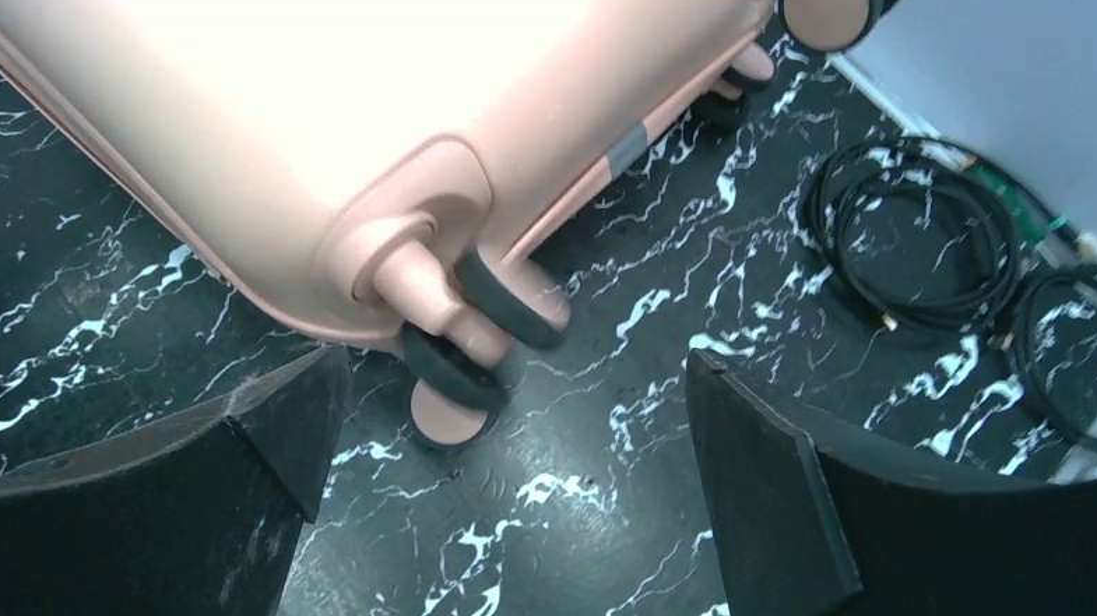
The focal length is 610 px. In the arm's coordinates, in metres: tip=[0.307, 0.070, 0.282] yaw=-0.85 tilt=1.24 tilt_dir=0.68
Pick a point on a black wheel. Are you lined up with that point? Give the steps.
Black wheel: pixel (468, 384)
Where the gripper would land if lowered straight down: (480, 460)
Gap right in the picture ≈ -0.011 m
Gap up in the picture ≈ 0.015 m
Picture right, in the arm's axes = (cos(yaw), sin(yaw)) = (cos(-0.85), sin(-0.85)) = (0.660, -0.751)
Picture up, in the arm's axes = (-sin(yaw), cos(yaw)) = (0.751, 0.660)
Move = gap right × picture right + gap up × picture up = -0.011 × (0.660, -0.751) + 0.015 × (0.751, 0.660) = (0.004, 0.018) m
Target = tip + move = (0.307, 0.070) + (0.004, 0.018) = (0.311, 0.088) m
Distance to move = √(0.004² + 0.018²) = 0.018 m
Lined up (within 0.02 m)? 0.018 < 0.02, so yes
